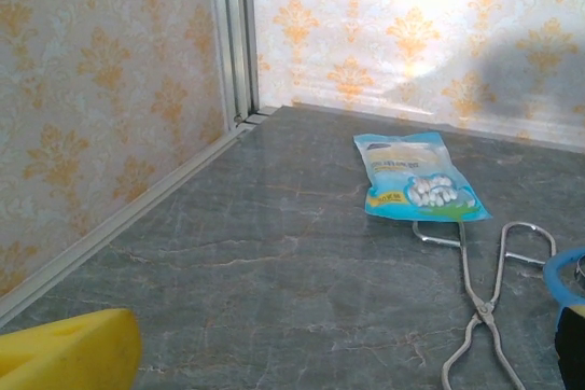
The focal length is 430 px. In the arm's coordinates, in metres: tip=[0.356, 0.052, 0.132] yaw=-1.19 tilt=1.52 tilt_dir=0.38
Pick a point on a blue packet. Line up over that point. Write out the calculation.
Blue packet: at (419, 178)
Where the gripper would land: below the picture
Offset right in the picture: about 0.066 m
Offset up in the picture: about 0.245 m
Picture right, in the arm's axes = (cos(yaw), sin(yaw)) = (cos(-1.19), sin(-1.19)) = (0.372, -0.928)
Picture up, in the arm's axes = (-sin(yaw), cos(yaw)) = (0.928, 0.372)
Move = offset right * picture right + offset up * picture up = 0.066 * (0.372, -0.928) + 0.245 * (0.928, 0.372) = (0.252, 0.030) m
New position = tip + move = (0.356, 0.052) + (0.252, 0.030) = (0.608, 0.082) m
Length of the move = sqrt(0.252^2 + 0.030^2) = 0.254 m
Lined up already (within 0.02 m)? 0.254 >= 0.02, so no
